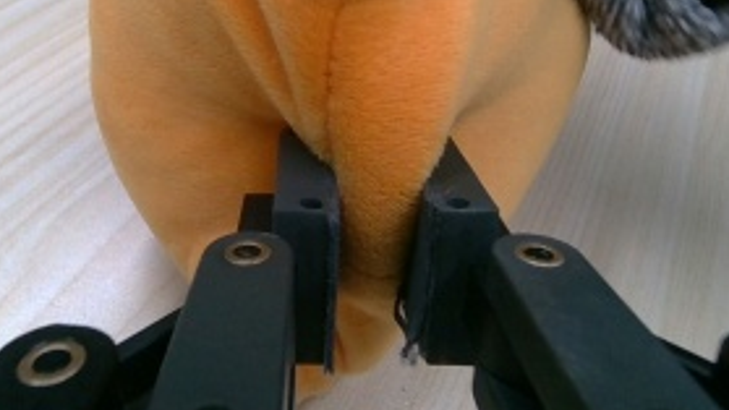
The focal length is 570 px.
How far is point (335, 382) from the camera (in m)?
0.14
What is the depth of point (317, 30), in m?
0.07
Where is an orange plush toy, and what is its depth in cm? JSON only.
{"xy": [335, 1], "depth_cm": 7.3}
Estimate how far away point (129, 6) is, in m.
0.09
